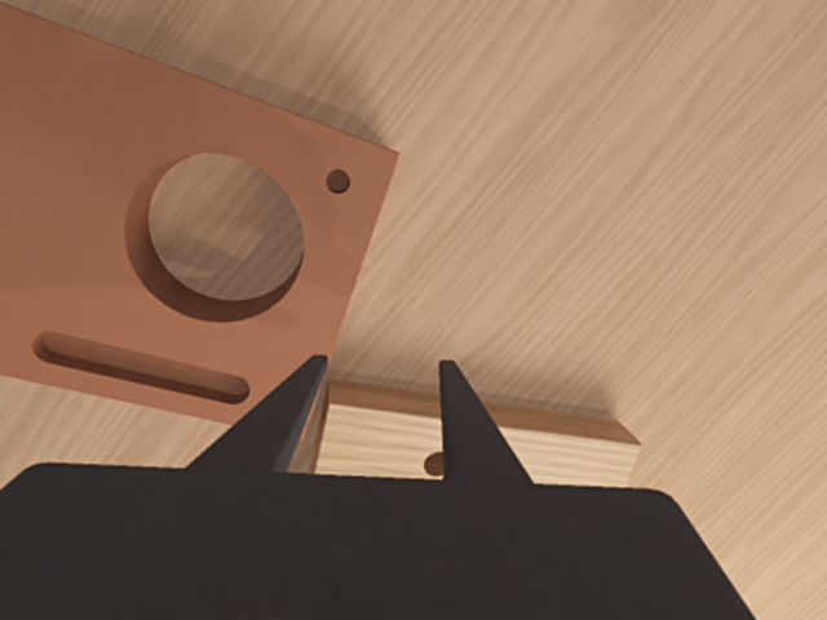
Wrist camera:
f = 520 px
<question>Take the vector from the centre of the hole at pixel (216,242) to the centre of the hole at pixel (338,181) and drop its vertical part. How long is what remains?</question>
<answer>40 millimetres</answer>
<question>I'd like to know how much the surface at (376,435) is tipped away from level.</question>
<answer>0 deg</answer>
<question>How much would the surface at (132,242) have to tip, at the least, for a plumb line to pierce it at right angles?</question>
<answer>90 deg</answer>
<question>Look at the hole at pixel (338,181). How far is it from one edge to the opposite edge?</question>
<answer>7 millimetres</answer>
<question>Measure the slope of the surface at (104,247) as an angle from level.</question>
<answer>0 deg</answer>
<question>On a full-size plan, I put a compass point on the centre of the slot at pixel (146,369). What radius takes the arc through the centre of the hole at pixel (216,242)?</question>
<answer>47 millimetres</answer>
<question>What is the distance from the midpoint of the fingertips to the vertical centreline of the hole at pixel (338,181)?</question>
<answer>52 millimetres</answer>
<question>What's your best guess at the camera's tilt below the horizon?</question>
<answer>69 deg</answer>
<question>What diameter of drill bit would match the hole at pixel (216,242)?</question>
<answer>51 millimetres</answer>
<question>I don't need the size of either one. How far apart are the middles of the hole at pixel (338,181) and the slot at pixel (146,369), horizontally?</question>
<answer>85 millimetres</answer>
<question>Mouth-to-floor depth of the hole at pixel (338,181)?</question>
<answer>9 millimetres</answer>
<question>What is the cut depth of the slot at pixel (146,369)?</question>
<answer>7 millimetres</answer>
